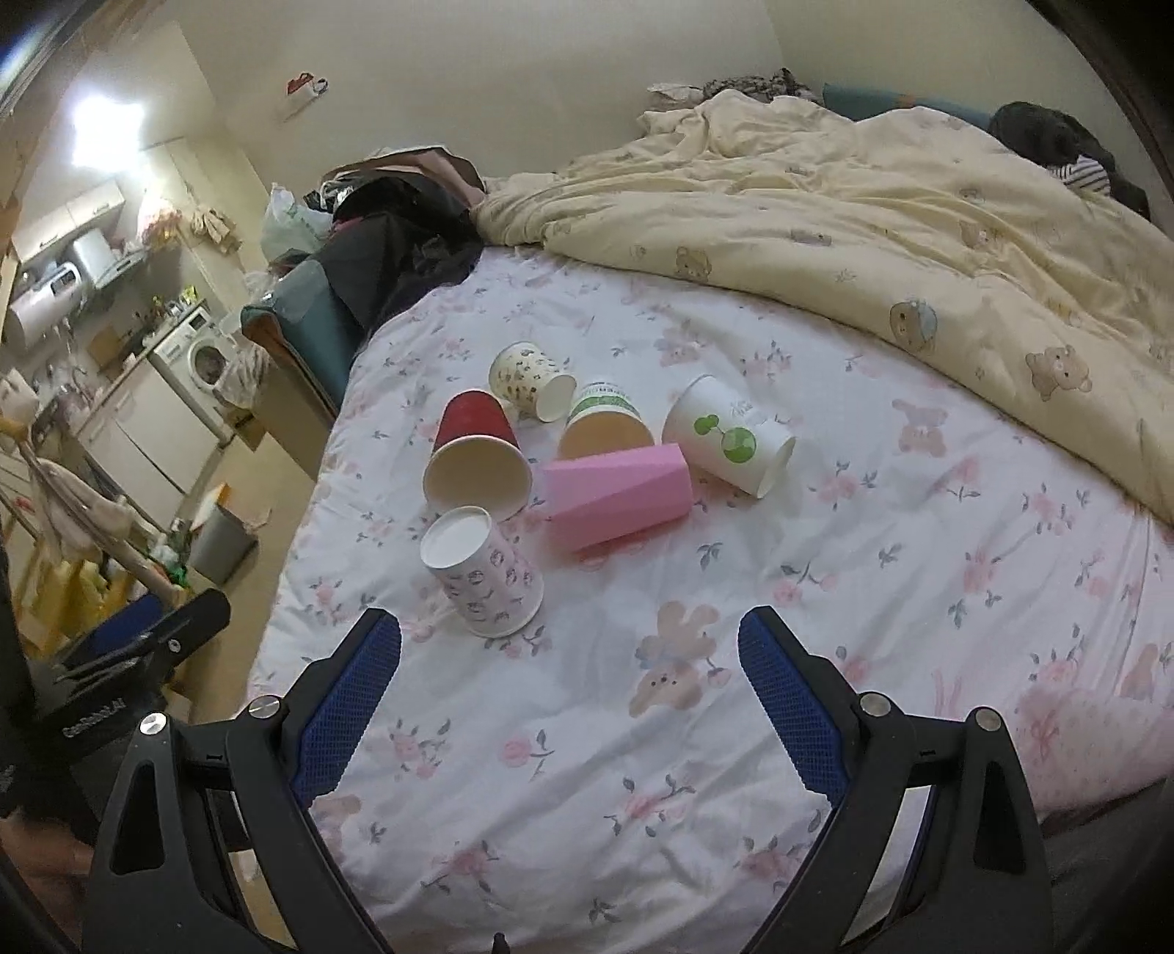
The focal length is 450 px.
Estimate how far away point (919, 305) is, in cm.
28.6
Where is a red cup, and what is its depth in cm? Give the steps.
Pixel: (478, 465)
Opposite edges: (434, 445), (527, 462)
Apparent span = √((527 − 434)² + (462 − 445)²) = 95 px
Physical span ≈ 7.4 cm
Depth = focal length × physical span ÷ apparent span = 450 × 7.4 ÷ 95 = 35.1 cm
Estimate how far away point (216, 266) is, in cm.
211.1
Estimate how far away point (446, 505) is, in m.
0.363
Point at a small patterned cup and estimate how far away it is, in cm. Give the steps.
Pixel: (491, 584)
Opposite edges: (443, 514), (522, 628)
Apparent span = √((522 − 443)² + (628 − 514)²) = 139 px
Physical span ≈ 9.5 cm
Depth = focal length × physical span ÷ apparent span = 450 × 9.5 ÷ 139 = 30.8 cm
